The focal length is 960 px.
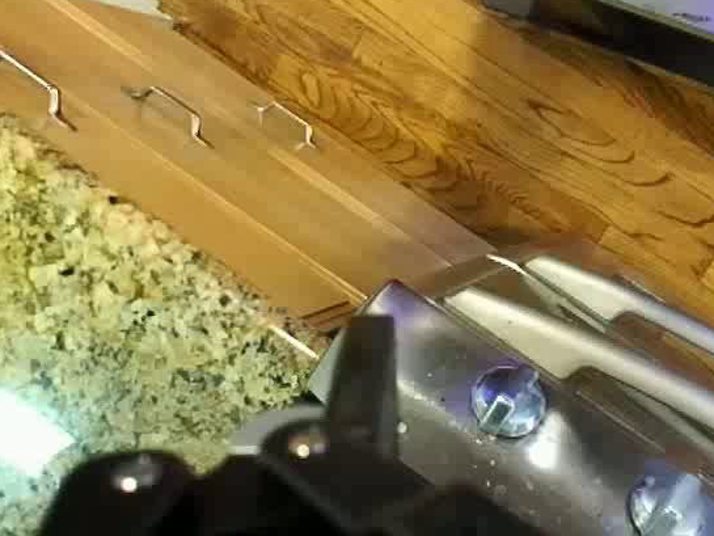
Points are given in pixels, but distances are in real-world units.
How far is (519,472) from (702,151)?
94.6cm

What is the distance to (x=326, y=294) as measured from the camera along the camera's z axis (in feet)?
2.62

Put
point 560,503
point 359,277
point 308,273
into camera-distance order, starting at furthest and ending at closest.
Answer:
point 359,277, point 308,273, point 560,503

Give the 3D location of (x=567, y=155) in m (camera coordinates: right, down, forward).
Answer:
(0.334, -0.179, 1.492)

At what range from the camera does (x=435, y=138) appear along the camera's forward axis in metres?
1.57

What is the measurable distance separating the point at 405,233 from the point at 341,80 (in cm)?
51.6

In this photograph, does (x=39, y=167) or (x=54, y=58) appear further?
(x=54, y=58)

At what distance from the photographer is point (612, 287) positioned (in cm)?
97.1

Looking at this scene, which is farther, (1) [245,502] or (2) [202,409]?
(2) [202,409]

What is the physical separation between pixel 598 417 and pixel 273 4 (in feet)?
3.98

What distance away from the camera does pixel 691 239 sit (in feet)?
4.72

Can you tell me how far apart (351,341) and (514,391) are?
1.624ft

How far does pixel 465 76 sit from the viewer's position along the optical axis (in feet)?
5.06

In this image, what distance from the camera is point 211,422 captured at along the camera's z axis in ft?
2.36

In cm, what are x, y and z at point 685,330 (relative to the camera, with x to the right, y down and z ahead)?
(33.3, 6.4, 93.9)

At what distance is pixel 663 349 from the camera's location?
0.96m

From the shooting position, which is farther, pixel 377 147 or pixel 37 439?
pixel 377 147

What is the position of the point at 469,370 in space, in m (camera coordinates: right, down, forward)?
(0.077, 0.069, 0.645)

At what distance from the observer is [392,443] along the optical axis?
14.1cm

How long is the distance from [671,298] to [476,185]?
0.36 metres

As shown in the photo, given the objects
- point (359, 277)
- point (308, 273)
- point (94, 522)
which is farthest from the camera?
point (359, 277)

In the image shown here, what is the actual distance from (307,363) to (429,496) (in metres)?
0.59

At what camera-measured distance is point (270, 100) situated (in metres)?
1.56
